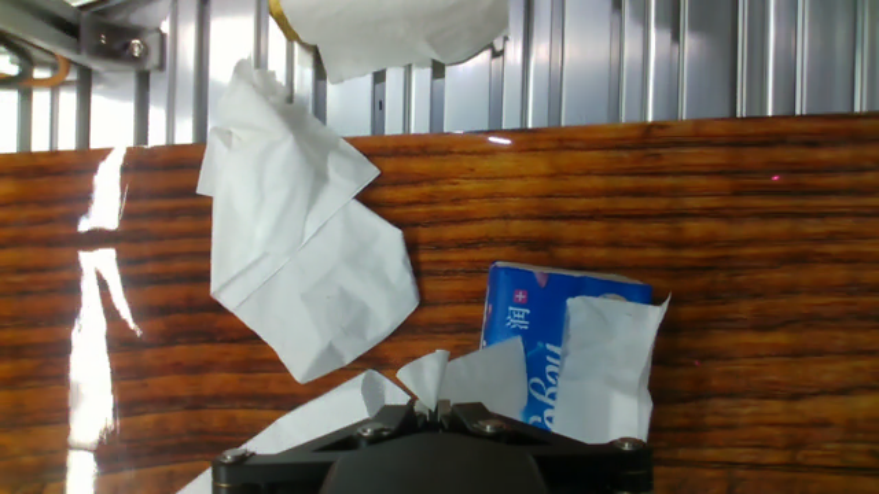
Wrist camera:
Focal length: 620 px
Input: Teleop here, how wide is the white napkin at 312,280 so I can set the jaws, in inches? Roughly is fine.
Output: Around 7 in
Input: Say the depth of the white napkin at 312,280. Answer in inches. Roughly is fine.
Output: Around 16 in
